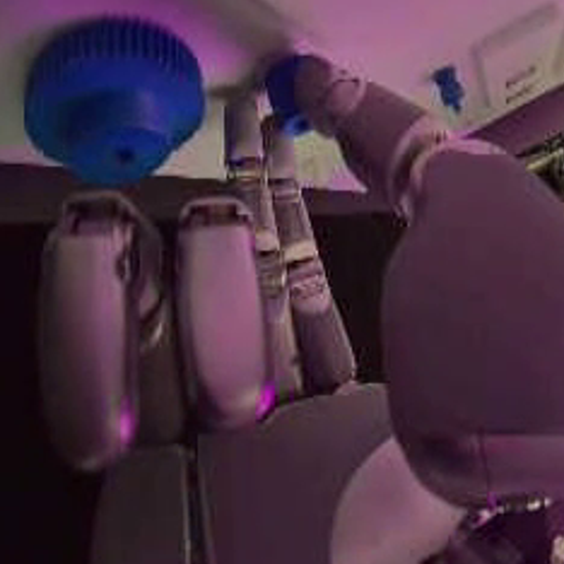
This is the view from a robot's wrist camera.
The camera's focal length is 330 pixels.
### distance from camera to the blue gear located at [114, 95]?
The blue gear located at [114, 95] sits about 0.08 metres away.

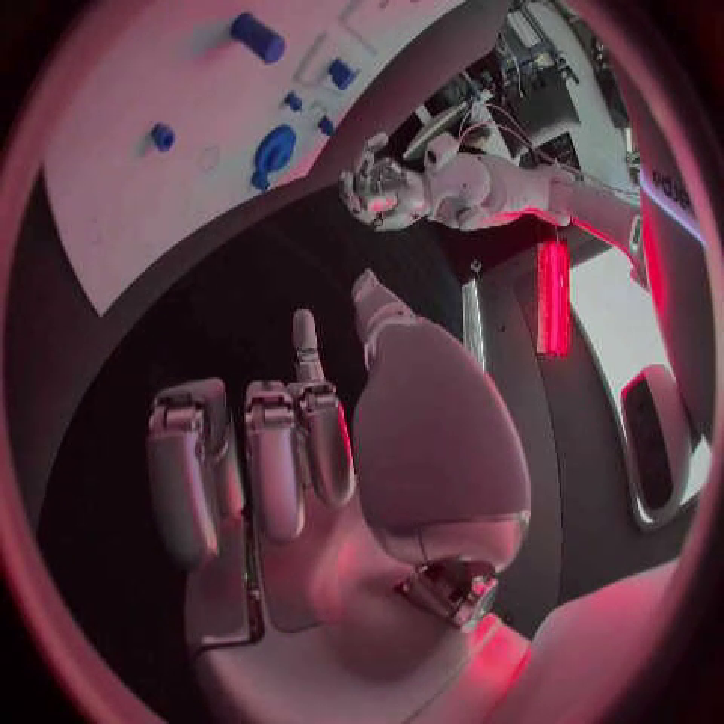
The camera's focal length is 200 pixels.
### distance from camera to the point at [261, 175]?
The point at [261, 175] sits about 0.21 metres away.

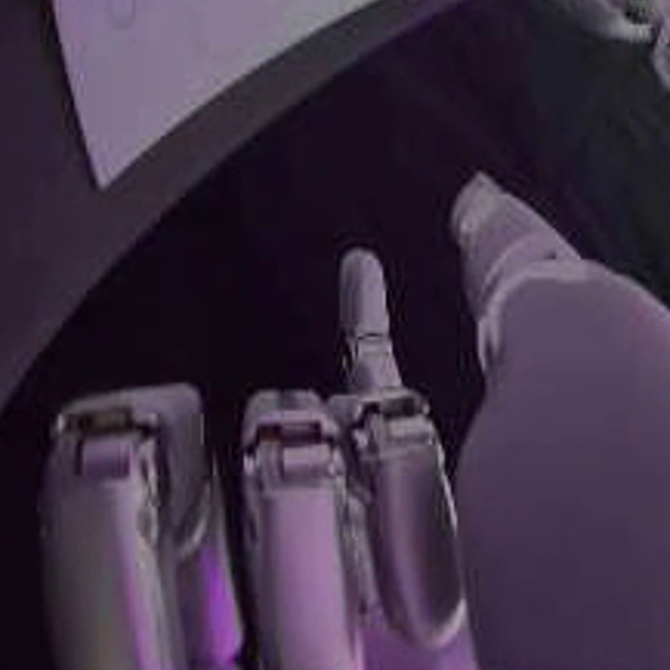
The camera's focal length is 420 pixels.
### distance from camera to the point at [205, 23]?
The point at [205, 23] sits about 0.18 metres away.

